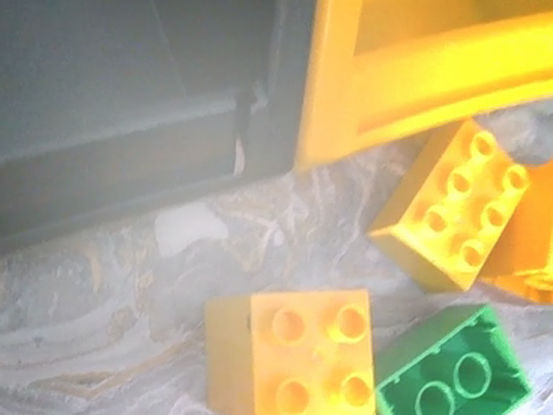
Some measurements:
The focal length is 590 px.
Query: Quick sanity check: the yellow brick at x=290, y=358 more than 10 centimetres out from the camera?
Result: yes
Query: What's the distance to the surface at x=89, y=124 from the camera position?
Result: roughly 12.2 centimetres
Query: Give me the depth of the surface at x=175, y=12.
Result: roughly 16.7 centimetres
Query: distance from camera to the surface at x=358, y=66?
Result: roughly 14.5 centimetres
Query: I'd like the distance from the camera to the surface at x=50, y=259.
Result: roughly 15.5 centimetres
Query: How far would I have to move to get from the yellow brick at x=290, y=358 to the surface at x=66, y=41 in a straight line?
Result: roughly 10.7 centimetres
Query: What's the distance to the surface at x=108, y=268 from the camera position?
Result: roughly 16.1 centimetres
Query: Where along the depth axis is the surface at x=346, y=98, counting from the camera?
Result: roughly 14.5 centimetres
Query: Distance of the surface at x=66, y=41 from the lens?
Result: roughly 16.5 centimetres
